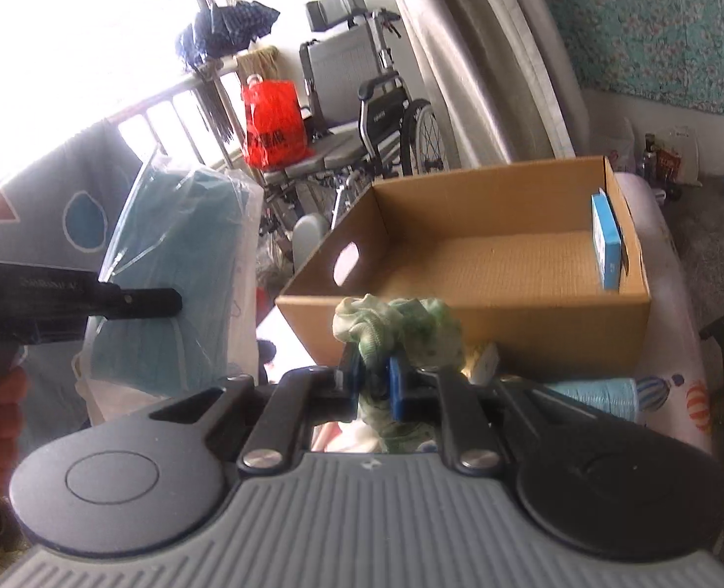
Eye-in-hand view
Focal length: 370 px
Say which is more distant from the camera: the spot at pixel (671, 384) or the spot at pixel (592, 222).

the spot at pixel (592, 222)

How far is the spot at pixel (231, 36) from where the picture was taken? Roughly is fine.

41 inches

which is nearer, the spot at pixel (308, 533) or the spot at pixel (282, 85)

the spot at pixel (308, 533)

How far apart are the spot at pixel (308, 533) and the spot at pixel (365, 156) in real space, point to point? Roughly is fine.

47 inches

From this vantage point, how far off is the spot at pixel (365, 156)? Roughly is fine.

44 inches

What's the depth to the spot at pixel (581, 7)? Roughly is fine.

36 inches

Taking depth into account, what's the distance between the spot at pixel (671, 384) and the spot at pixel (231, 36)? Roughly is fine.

59 inches

